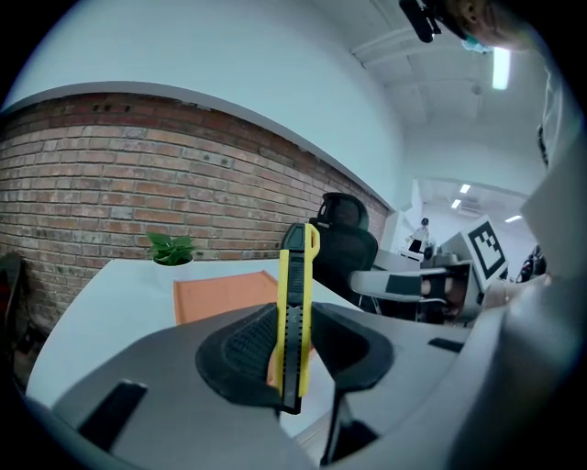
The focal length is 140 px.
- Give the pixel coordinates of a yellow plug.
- I can't spot any yellow plug.
- The yellow-and-black utility knife at x=294, y=316 to pixel x=187, y=156, how far? Give it in inches. Tell me briefly.
- approx 29.5 inches
- Distance of pixel x=396, y=207 from camera < 30 inches?
- no
